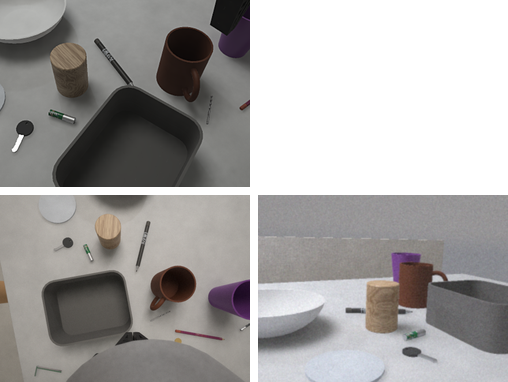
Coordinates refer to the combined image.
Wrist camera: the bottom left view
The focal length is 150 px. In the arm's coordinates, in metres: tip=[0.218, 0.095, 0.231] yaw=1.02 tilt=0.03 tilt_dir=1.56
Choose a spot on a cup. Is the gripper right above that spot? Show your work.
Cup: at (225, 298)
Where the gripper would land: (124, 310)
Offset right in the picture ≈ 0.212 m
Offset up in the picture ≈ 0.034 m
Picture right, in the arm's axes = (cos(yaw), sin(yaw)) = (cos(1.02), sin(1.02)) = (0.523, 0.852)
Picture up, in the arm's axes = (-sin(yaw), cos(yaw)) = (-0.852, 0.523)
Move = offset right · picture right + offset up · picture up = 0.212 · (0.523, 0.852) + 0.034 · (-0.852, 0.523) = (0.082, 0.198) m
Goal = tip + move = (0.218, 0.095) + (0.082, 0.198) = (0.300, 0.293) m
Length of the move = √(0.082² + 0.198²) = 0.214 m
Lined up (within 0.02 m)? 0.214 ≥ 0.02, so no
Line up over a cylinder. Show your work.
Cylinder: at (108, 230)
Where the gripper would land: (124, 310)
Offset right in the picture ≈ -0.036 m
Offset up in the picture ≈ 0.176 m
Picture right, in the arm's axes = (cos(yaw), sin(yaw)) = (cos(1.02), sin(1.02)) = (0.523, 0.852)
Picture up, in the arm's axes = (-sin(yaw), cos(yaw)) = (-0.852, 0.523)
Move = offset right · picture right + offset up · picture up = -0.036 · (0.523, 0.852) + 0.176 · (-0.852, 0.523) = (-0.169, 0.061) m
Goal = tip + move = (0.218, 0.095) + (-0.169, 0.061) = (0.049, 0.156) m
Length of the move = √((-0.169)² + 0.061²) = 0.180 m
Lined up before moving (within 0.02 m)? 0.180 ≥ 0.02, so no
